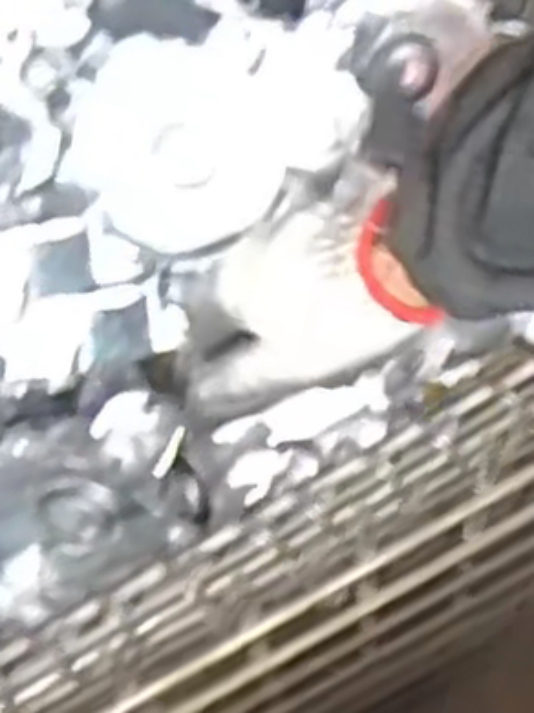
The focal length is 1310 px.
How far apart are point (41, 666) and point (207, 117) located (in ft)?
1.55

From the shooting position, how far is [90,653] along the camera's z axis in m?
0.44

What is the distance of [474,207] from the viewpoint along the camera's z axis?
465mm

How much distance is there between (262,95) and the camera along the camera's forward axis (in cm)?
83.3

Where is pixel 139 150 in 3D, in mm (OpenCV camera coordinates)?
(-79, -128, 821)

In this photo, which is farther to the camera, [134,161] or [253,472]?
[134,161]

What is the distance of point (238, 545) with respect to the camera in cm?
44.2

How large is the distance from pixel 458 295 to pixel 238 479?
0.26m

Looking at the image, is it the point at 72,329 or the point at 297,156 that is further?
the point at 297,156

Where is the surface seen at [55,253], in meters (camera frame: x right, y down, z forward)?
(-0.108, -0.053, 0.677)

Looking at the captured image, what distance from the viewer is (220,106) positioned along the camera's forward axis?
827 mm

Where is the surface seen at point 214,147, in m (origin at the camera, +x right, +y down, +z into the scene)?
(-0.033, -0.133, 0.837)

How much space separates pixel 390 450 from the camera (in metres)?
0.47

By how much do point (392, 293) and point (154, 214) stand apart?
0.35 m

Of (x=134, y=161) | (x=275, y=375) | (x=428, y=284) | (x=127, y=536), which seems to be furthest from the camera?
(x=134, y=161)

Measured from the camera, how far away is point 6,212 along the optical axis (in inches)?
29.69

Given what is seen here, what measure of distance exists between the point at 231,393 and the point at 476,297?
0.542 ft

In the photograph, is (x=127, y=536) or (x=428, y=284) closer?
(x=428, y=284)

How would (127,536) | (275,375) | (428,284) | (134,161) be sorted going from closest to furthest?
1. (428,284)
2. (275,375)
3. (127,536)
4. (134,161)

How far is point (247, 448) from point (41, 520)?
12.0cm

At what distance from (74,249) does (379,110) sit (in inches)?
9.71

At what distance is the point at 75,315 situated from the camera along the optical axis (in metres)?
0.70

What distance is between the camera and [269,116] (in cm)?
84.0
